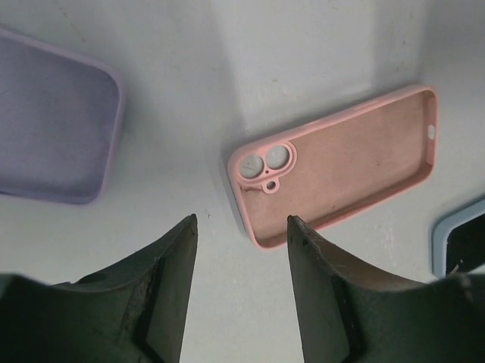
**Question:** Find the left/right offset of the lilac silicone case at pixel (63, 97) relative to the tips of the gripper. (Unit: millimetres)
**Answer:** Should be 84 mm to the left.

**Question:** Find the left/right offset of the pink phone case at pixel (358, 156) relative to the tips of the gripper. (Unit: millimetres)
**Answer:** Should be 81 mm to the right.

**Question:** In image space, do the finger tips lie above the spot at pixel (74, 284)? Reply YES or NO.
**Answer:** YES.

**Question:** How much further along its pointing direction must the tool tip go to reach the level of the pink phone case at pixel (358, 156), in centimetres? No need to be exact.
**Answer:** Around 6 cm to go.

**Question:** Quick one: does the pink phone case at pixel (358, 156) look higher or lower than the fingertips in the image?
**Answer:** In the image, the pink phone case at pixel (358, 156) appears higher than the fingertips.

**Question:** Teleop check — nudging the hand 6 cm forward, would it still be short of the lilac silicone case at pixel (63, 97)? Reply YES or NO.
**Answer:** NO

